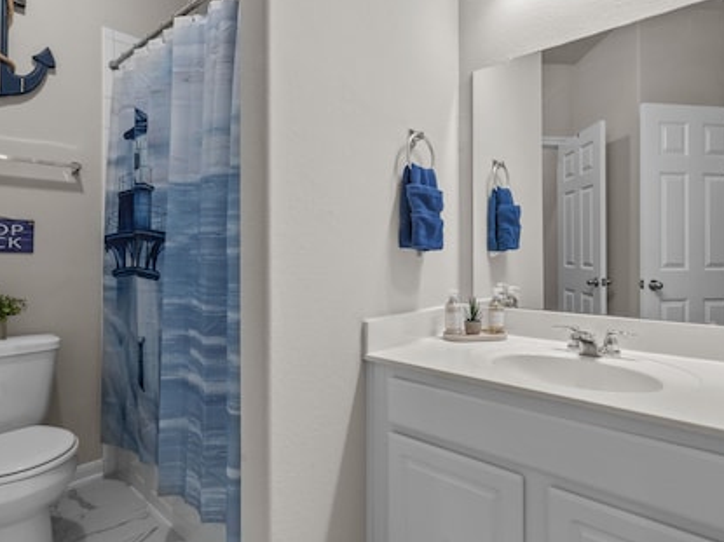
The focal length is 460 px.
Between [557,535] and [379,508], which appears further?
[379,508]

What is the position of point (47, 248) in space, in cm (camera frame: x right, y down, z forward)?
(-142, -11, 217)

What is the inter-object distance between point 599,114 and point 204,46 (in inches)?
52.9

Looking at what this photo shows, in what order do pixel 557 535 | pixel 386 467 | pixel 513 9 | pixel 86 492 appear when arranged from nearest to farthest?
pixel 557 535 → pixel 386 467 → pixel 513 9 → pixel 86 492

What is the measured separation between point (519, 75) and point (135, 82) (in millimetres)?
1576

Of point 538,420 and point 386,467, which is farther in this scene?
point 386,467

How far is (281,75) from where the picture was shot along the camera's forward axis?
115 centimetres

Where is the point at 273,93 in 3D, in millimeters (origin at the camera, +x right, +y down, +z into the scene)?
(-218, -443, 1140)

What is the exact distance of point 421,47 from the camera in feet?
5.20

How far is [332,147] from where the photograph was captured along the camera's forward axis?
1280 millimetres

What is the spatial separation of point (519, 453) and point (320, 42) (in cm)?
115

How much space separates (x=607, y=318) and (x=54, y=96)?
249 cm

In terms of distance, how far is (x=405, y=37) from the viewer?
1.51 metres

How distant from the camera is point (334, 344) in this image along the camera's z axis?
51.3 inches

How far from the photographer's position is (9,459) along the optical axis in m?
1.62

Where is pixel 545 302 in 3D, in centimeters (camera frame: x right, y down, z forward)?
(65, 11, 160)

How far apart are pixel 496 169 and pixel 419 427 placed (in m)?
0.99

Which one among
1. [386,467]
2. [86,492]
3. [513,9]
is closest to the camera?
[386,467]

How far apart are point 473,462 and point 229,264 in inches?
34.4

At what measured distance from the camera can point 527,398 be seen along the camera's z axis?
103cm

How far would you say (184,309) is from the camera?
5.51 feet

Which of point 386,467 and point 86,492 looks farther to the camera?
point 86,492

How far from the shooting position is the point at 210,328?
5.08 feet
